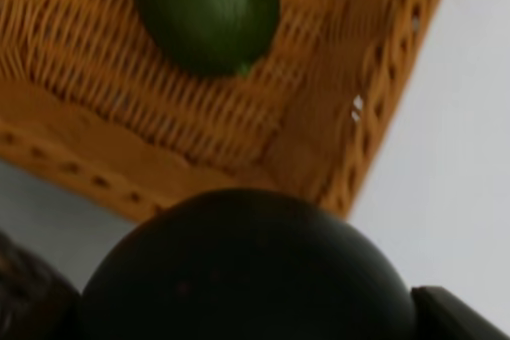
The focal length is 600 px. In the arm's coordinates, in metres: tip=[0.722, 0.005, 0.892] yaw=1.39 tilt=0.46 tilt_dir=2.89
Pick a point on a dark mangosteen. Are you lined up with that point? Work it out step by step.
Dark mangosteen: pixel (243, 290)
Going straight down, the gripper lands at: (239, 310)
Offset right in the image ≈ -0.002 m
Offset up in the image ≈ 0.011 m
Image right, in the arm's axes = (cos(yaw), sin(yaw)) = (cos(1.39), sin(1.39)) = (0.180, 0.984)
Image up, in the arm's axes = (-sin(yaw), cos(yaw)) = (-0.984, 0.180)
Move = offset right * image right + offset up * image up = -0.002 * (0.180, 0.984) + 0.011 * (-0.984, 0.180) = (-0.011, 0.000) m
Target = tip + move = (0.722, 0.005) + (-0.011, 0.000) = (0.711, 0.005) m
Distance to move = sqrt((-0.011)^2 + 0.000^2) = 0.011 m
Lined up (within 0.02 m)? 0.011 < 0.02, so yes
